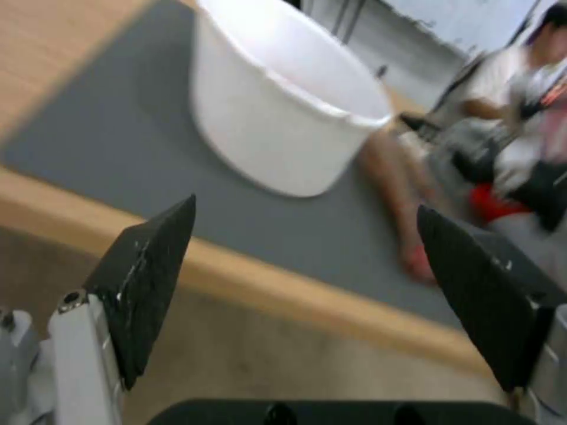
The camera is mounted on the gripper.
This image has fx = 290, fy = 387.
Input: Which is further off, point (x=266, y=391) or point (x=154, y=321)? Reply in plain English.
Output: I'd go with point (x=266, y=391).
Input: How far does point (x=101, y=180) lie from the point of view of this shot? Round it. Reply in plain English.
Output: Its depth is about 23 cm.
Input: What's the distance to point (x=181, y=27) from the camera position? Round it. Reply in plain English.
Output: Maybe 44 cm.
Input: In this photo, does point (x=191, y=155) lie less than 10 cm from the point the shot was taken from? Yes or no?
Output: no
